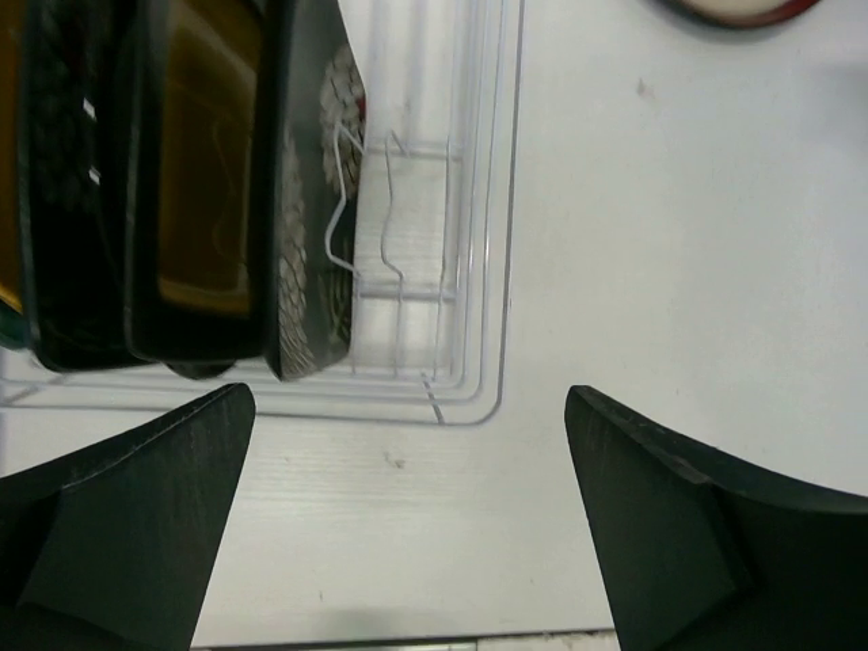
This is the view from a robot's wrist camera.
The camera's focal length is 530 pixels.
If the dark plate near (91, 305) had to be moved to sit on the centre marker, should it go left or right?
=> right
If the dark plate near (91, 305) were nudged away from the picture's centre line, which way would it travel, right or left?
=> left
